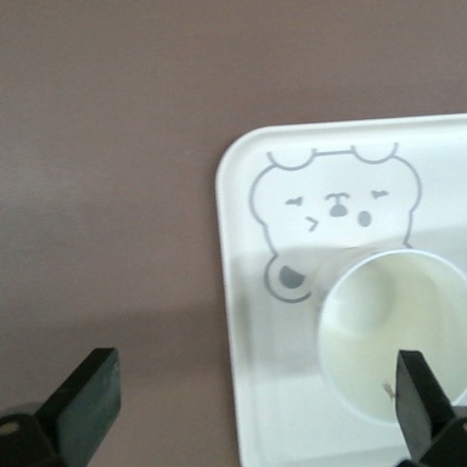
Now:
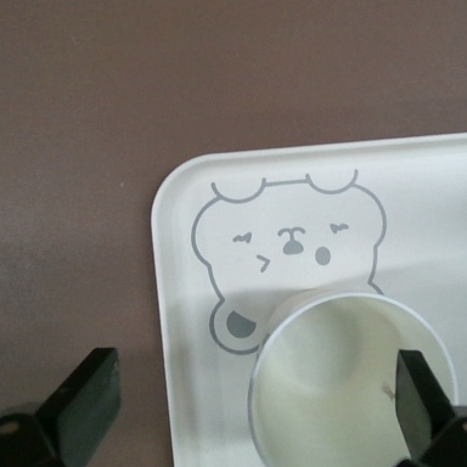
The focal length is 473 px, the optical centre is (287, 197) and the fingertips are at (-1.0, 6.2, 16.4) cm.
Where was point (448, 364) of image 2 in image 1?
out of view
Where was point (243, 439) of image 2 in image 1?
[293, 375]
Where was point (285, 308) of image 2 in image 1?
[333, 263]
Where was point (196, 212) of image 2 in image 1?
[253, 178]
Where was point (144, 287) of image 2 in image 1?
[209, 243]
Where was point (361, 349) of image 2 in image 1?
[398, 299]
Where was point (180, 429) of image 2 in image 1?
[240, 367]
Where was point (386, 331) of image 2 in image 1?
[422, 284]
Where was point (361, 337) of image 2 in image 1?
[398, 289]
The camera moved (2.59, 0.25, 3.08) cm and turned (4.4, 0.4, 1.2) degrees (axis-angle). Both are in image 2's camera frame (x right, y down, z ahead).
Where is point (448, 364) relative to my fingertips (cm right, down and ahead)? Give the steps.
Match in image 1: out of view, so can't triangulate
Depth ≈ 17.8 cm
Right of the camera = (x - centre x) · depth / focal length = (448 - 287) · 17.8 / 473 = 6.1 cm
Down from the camera = (y - centre y) · depth / focal length = (364 - 197) · 17.8 / 473 = 6.3 cm
From the fingertips = (right, down, depth) - fingertips = (6.1, 6.3, 17.8) - (-1.0, 6.2, 16.4) = (7.1, 0.1, 1.4) cm
Between the fingers? no
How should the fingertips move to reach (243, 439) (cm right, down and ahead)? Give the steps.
Match in image 1: (293, 375)
Lens distortion: small
With the camera's turn undone = (293, 375) rotated by (-4.4, -0.4, -1.2) degrees = (294, 418)
Parallax in x = 294 - 243 = 51 px
Pixels from centre = 294 - 287 = 7 px
Depth = (focal length · move right - pixels from centre · move ahead) / parallax = (473 · 2.59 - 7 · 3.08) / 51 = (1225.07 - 21.56) / 51 = 1203.51 / 51 = 23.6 cm
Right of the camera = (x - centre x) · depth / focal length = (243 - 287) · 23.6 / 473 = -2.2 cm
Down from the camera = (y - centre y) · depth / focal length = (439 - 197) · 23.6 / 473 = 12.1 cm
From the fingertips = (right, down, depth) - fingertips = (-2.2, 12.1, 23.6) - (-1.0, 6.2, 16.4) = (-1.2, 5.9, 7.2) cm
Between the fingers? no
